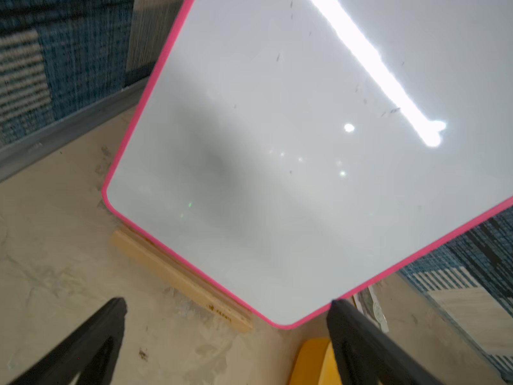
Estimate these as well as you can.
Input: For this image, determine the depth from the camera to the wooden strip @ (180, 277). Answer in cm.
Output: 24.0 cm from the camera.
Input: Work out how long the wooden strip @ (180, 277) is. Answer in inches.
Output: Approximately 7.3 in.
